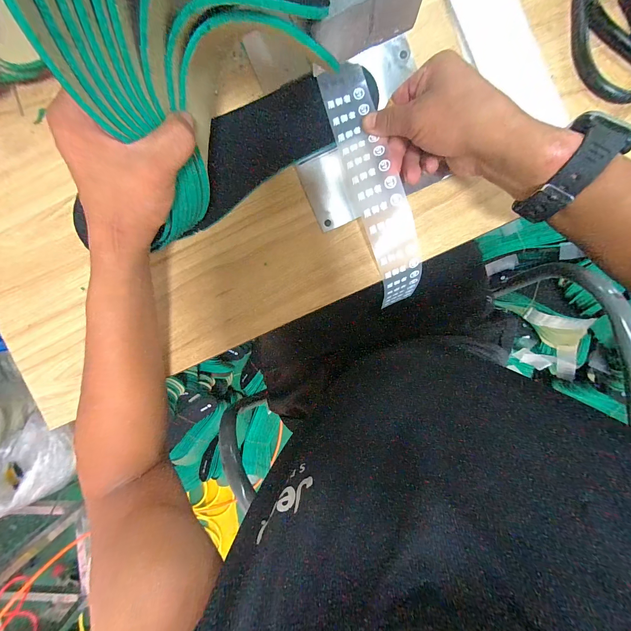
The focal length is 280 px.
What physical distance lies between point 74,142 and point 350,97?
0.230 m

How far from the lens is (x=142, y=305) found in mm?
230

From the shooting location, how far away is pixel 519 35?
255 mm

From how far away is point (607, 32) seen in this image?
25.3cm

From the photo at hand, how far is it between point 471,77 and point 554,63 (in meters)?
0.146

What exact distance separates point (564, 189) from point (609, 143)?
0.100 feet

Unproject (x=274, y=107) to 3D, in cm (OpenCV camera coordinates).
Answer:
(-4.0, -20.5, 27.2)

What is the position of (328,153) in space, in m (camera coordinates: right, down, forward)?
(0.013, -0.159, 0.272)

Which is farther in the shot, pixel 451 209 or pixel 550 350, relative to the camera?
pixel 550 350

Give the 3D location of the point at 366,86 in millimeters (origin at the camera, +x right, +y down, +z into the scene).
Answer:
(49, -218, 263)

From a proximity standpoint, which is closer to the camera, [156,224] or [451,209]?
[156,224]

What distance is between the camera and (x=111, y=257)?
19.8cm

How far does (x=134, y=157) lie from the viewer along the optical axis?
6.87 inches

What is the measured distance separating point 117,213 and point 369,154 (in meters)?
0.213

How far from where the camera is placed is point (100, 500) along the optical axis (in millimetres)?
237

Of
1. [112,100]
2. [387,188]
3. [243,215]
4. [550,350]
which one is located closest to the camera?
[112,100]

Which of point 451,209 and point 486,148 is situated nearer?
point 486,148

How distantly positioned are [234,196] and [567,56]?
1.114 ft

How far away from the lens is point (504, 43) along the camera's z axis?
0.857ft

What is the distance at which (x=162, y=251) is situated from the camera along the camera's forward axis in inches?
11.21

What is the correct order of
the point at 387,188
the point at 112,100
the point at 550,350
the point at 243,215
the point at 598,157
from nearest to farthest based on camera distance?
the point at 112,100
the point at 598,157
the point at 387,188
the point at 243,215
the point at 550,350

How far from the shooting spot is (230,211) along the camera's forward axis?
11.22 inches

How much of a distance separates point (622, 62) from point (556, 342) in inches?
28.97
